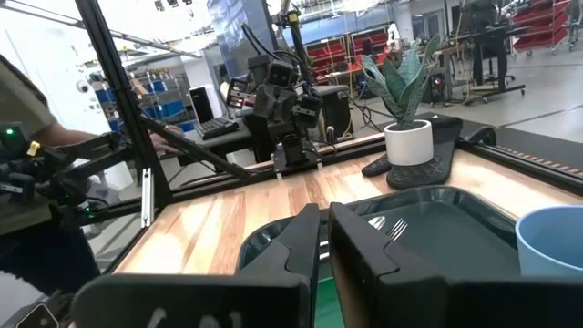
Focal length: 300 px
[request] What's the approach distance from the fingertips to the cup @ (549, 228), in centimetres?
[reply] about 12.2 centimetres
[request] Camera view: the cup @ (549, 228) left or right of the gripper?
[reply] right
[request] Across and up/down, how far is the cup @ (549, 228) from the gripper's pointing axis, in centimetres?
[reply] right by 20.9 centimetres and down by 8.3 centimetres
